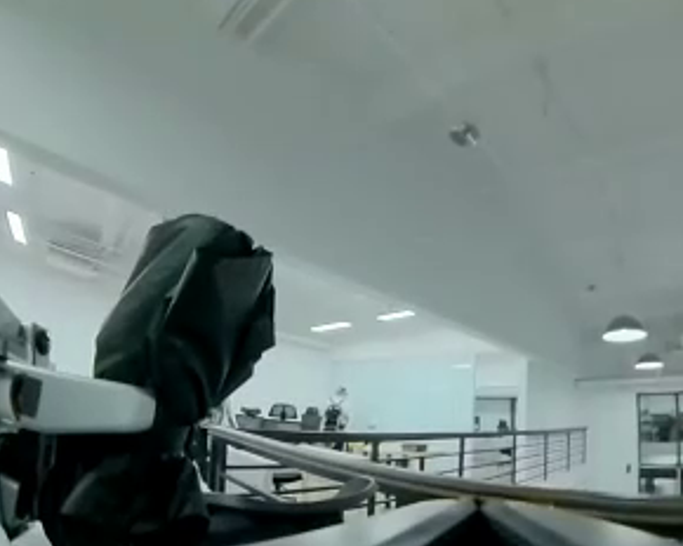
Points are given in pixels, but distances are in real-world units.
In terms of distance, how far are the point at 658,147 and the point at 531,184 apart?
138.3cm

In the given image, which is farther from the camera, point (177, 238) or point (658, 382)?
point (658, 382)

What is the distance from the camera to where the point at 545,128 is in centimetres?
278.7

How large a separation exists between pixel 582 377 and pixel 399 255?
5157 mm

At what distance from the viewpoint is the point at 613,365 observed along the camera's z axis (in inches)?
206.17

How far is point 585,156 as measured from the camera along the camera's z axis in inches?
112.71

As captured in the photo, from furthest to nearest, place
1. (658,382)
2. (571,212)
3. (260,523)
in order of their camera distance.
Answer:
1. (658,382)
2. (571,212)
3. (260,523)

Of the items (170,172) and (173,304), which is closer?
(173,304)

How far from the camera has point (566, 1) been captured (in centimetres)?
180.9

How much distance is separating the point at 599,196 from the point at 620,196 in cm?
24.6

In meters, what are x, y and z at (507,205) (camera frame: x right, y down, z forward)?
(1.872, -0.842, 3.837)

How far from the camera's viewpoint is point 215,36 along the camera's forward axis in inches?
97.29

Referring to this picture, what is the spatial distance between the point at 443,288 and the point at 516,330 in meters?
1.61

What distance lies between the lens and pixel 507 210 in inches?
153.61

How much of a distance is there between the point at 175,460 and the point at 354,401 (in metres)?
6.12

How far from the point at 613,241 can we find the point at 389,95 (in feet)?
10.80

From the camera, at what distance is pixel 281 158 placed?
8.901ft

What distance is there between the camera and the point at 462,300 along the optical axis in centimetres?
372.1

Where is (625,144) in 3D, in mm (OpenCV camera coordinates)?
(2505, -1342, 2547)

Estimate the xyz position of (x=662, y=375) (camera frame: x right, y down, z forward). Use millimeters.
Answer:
(5640, 1781, 4396)

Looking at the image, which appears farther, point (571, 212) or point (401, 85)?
point (571, 212)

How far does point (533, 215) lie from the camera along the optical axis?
3.81m

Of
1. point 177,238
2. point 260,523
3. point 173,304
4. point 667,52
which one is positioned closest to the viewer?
point 173,304
